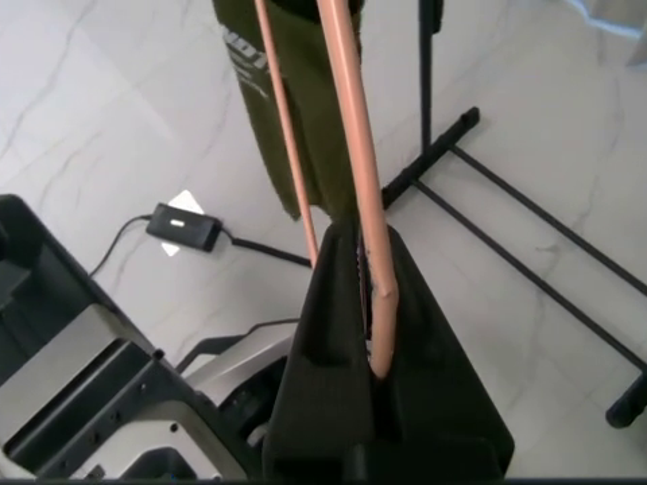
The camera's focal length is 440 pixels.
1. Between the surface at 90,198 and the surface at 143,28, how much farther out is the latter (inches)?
8.5 inches.
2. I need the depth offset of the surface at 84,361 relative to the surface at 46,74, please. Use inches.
-47.1 inches.
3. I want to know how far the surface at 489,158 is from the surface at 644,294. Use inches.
19.4 inches.
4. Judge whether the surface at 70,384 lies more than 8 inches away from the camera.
Yes.
